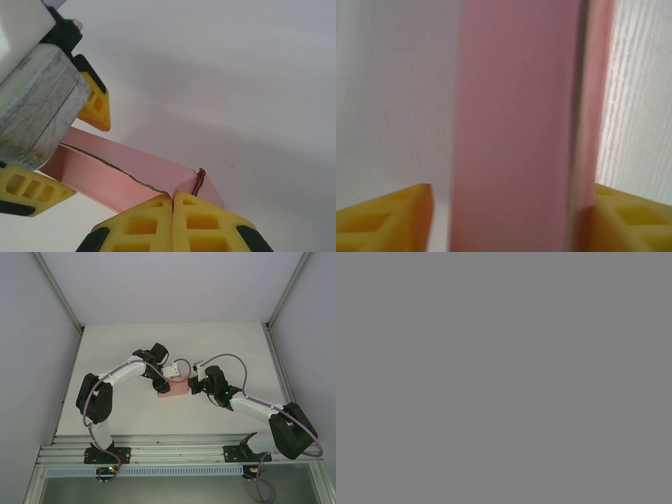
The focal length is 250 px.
From the wrist camera view, how far is the box located at x=513, y=111 from the fingertips in centimeters?
=> 3.8
